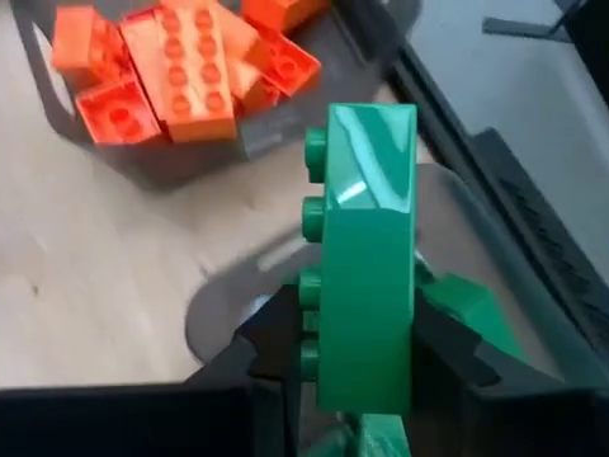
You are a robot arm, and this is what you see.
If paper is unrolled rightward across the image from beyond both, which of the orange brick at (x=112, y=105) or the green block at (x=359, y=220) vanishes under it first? The orange brick.
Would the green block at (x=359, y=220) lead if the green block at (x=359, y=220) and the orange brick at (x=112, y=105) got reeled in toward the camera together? Yes.
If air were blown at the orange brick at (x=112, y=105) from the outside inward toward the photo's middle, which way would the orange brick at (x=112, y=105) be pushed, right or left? Right.
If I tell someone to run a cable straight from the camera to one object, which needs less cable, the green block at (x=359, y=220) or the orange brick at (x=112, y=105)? The green block.
